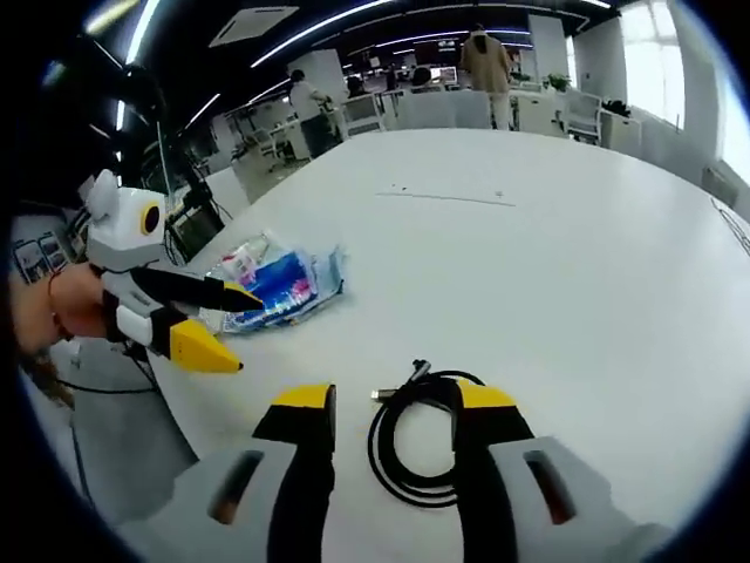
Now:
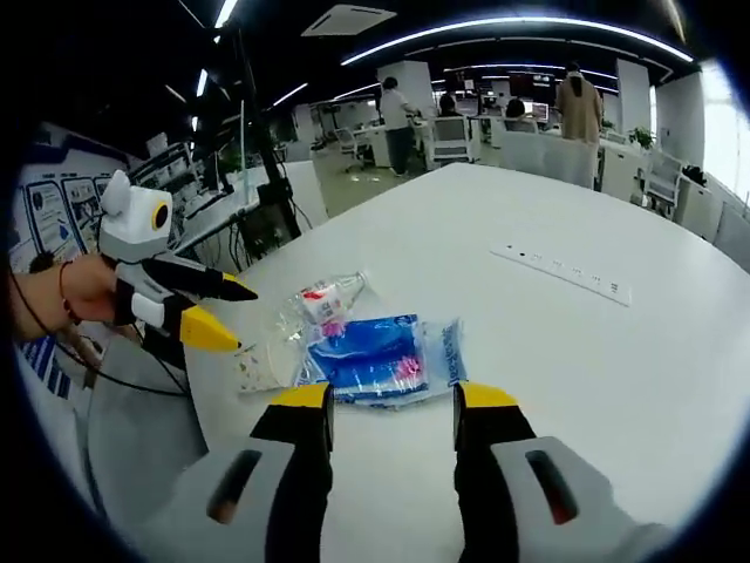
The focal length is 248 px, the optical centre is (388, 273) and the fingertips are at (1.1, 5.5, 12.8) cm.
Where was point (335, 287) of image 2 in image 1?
[245, 248]
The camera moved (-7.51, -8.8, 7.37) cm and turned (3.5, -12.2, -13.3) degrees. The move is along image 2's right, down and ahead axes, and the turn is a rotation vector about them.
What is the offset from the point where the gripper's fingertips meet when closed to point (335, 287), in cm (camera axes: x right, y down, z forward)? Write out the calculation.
In image 1: (245, 248)
Lens distortion: too large to triangulate
Estimated depth ≈ 35.5 cm
Right of the camera = (x − centre x) × depth ÷ focal length = (335 − 388) × 35.5 ÷ 248 = -7.6 cm
Down from the camera = (y − centre y) × depth ÷ focal length = (287 − 273) × 35.5 ÷ 248 = 2.0 cm
From the fingertips = (right, down, depth) − fingertips = (-7.6, 2.0, 35.5) − (1.1, 5.5, 12.8) = (-8.7, -3.5, 22.7) cm
Would closing now pinch that exact spot? no
